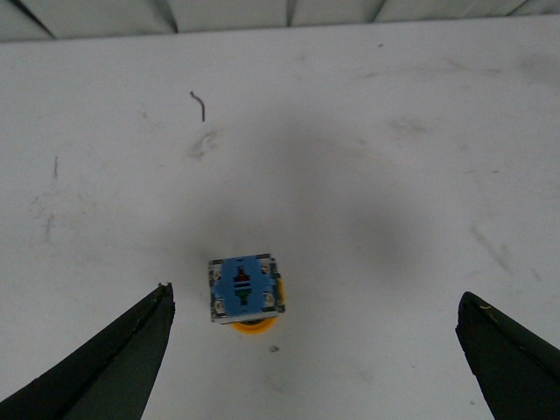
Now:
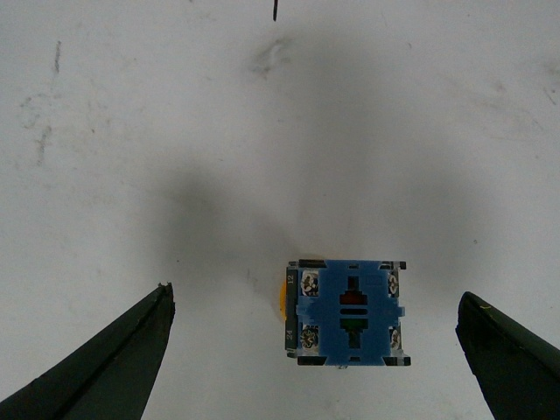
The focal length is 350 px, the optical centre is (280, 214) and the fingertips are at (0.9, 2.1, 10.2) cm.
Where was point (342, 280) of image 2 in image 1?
[234, 268]
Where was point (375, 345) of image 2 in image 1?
[256, 301]
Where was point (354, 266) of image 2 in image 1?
[240, 259]
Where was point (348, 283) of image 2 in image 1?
[238, 270]
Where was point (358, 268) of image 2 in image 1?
[243, 260]
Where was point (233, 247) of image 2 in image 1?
[189, 277]
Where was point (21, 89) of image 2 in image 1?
[31, 192]
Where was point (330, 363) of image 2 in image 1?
[230, 318]
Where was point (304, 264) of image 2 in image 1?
[212, 264]
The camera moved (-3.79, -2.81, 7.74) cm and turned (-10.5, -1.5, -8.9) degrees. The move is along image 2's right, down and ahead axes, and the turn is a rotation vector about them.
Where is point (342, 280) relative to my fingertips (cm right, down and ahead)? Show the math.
Same point in image 1: (234, 268)
Lens distortion: small
Corrected for the turn = (234, 268) rotated by (10.5, 1.5, 8.9) degrees = (241, 197)
Disparity in x = 241 − 342 = -101 px
Pixels from centre = 241 − 280 = -39 px
Depth = (focal length × move right − pixels from centre × move ahead) / disparity = (350 × (-3.79) − (-39) × 7.74) / (-101) = (-1326.5 − (-301.86)) / (-101) = -1024.64 / (-101) = 10.1 cm
Right of the camera = (x − centre x) × depth / focal length = (342 − 280) × 10.1 / 350 = 1.8 cm
Down from the camera = (y − centre y) × depth / focal length = (280 − 214) × 10.1 / 350 = 1.9 cm
From the fingertips = (right, down, depth) − fingertips = (1.8, 1.9, 10.1) − (0.9, 2.1, 10.2) = (0.9, -0.2, -0.1) cm
Is that point where the fingertips would close? yes
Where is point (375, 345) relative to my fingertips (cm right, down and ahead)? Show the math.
Same point in image 1: (256, 301)
Lens distortion: small
Corrected for the turn = (256, 301) rotated by (10.5, 1.5, 8.9) degrees = (258, 231)
Disparity in x = 258 − 375 = -117 px
Pixels from centre = 258 − 280 = -22 px
Depth = (focal length × move right − pixels from centre × move ahead) / disparity = (350 × (-3.79) − (-22) × 7.74) / (-117) = (-1326.5 − (-170.28)) / (-117) = -1156.22 / (-117) = 9.9 cm
Right of the camera = (x − centre x) × depth / focal length = (375 − 280) × 9.9 / 350 = 2.7 cm
Down from the camera = (y − centre y) × depth / focal length = (345 − 214) × 9.9 / 350 = 3.7 cm
From the fingertips = (right, down, depth) − fingertips = (2.7, 3.7, 9.9) − (0.9, 2.1, 10.2) = (1.8, 1.6, -0.3) cm
Is that point where the fingertips would close? maybe
